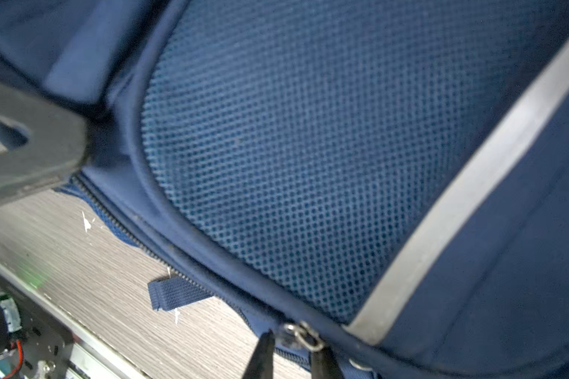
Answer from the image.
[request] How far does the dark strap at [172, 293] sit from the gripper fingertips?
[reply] 188 mm.
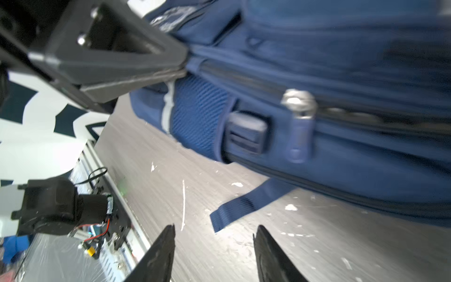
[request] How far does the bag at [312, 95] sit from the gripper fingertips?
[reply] 91 mm.
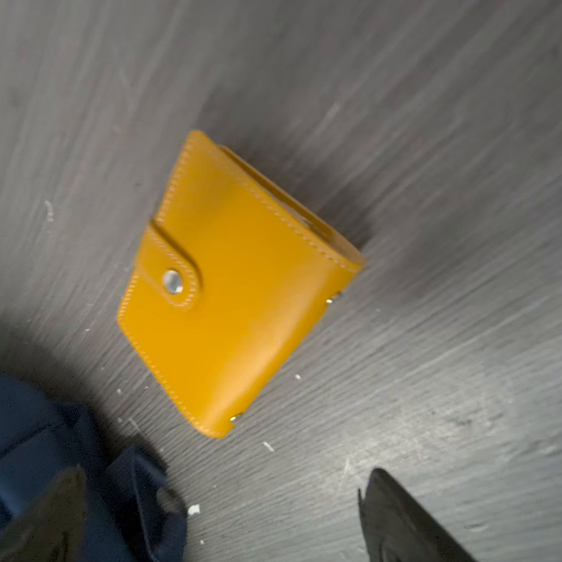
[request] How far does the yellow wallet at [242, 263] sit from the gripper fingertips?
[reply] 69 mm.
